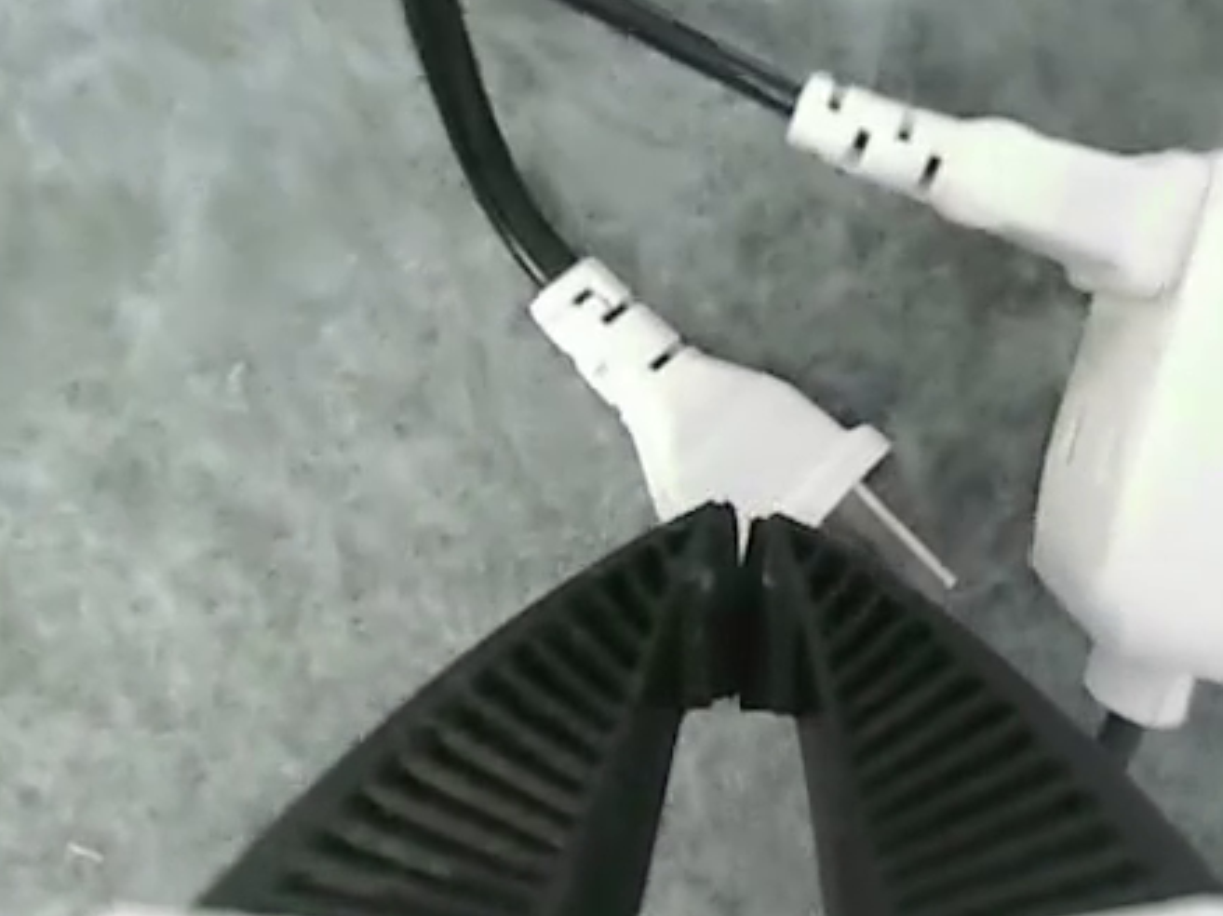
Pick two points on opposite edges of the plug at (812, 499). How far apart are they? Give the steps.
True size ≈ 5.3 cm
Endpoints: (556, 345), (953, 585)
Size in the image = √((953 − 556)² + (585 − 345)²) = 464 px
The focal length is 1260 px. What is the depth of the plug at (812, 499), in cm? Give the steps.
Distance from the camera = focal length × true size ÷ size in the image = 1260 × 5.3 ÷ 464 = 14.4 cm
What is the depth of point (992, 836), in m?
0.087
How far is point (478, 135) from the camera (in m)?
0.137
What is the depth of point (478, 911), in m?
0.079
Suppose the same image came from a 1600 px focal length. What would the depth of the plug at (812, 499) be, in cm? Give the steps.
Distance from the camera = focal length × true size ÷ size in the image = 1600 × 5.3 ÷ 464 = 18.3 cm
